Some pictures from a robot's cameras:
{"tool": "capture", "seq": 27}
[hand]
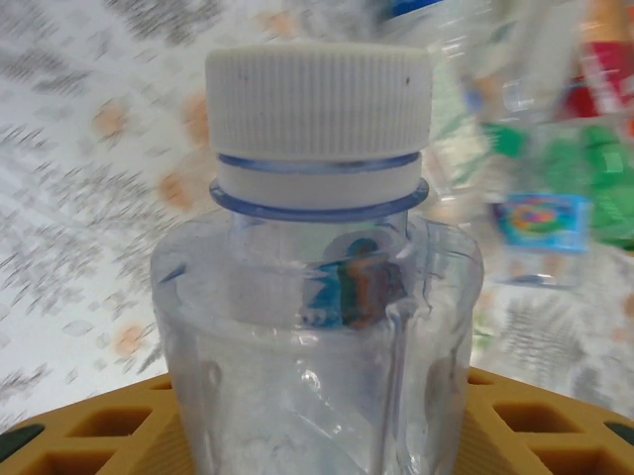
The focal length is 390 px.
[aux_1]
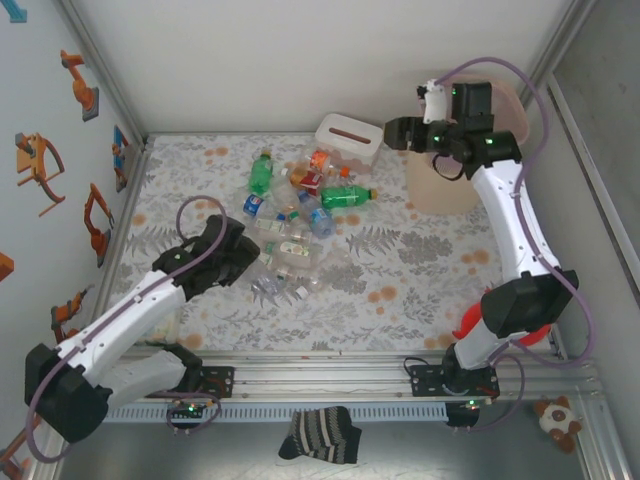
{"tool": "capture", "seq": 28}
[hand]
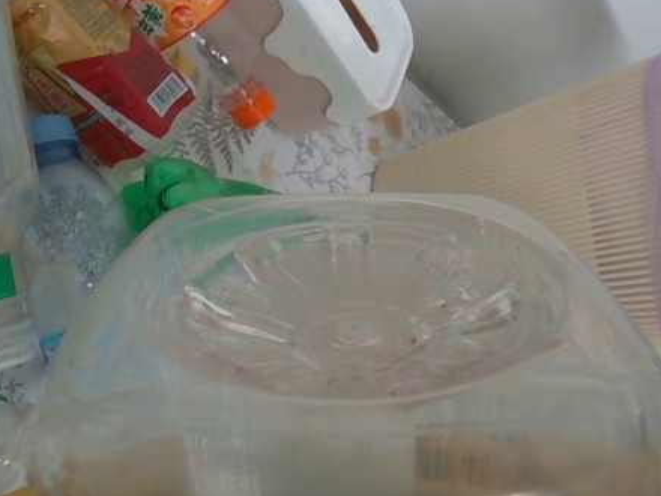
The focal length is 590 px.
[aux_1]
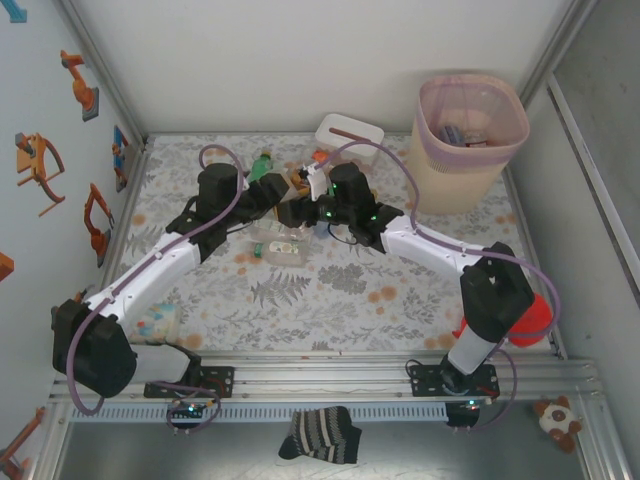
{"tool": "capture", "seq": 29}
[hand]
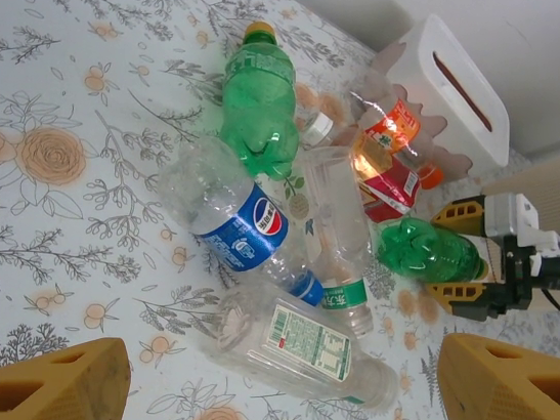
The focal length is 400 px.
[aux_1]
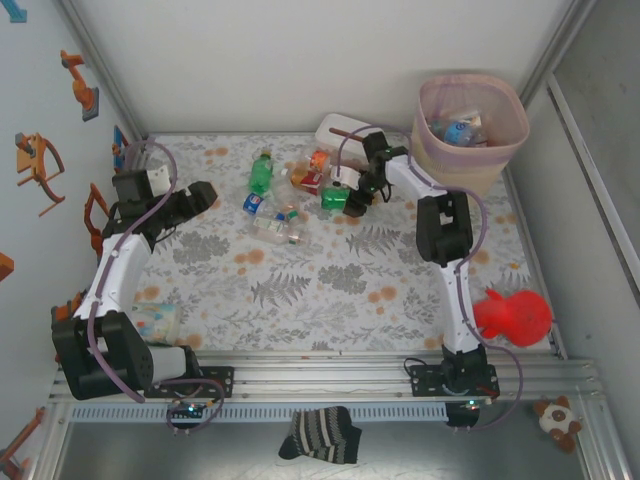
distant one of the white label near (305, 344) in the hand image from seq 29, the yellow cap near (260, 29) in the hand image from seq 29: the yellow cap
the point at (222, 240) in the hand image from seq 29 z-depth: 10.7in
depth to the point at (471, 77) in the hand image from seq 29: 20.1in
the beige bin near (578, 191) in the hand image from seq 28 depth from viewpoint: 16.7in
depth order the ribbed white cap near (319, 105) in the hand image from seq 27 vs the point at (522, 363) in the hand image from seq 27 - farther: the point at (522, 363) in the hand image from seq 27
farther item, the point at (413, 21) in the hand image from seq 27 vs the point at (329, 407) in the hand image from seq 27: the point at (413, 21) in the hand image from seq 27
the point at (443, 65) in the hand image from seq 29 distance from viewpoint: 18.8in
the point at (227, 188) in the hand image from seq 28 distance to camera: 13.4in
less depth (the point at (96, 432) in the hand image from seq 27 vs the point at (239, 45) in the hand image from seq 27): the point at (96, 432) in the hand image from seq 27
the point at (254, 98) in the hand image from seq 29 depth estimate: 12.2in
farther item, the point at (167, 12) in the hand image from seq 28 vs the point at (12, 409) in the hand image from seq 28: the point at (167, 12) in the hand image from seq 28
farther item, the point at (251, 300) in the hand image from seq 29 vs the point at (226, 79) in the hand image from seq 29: the point at (226, 79) in the hand image from seq 29
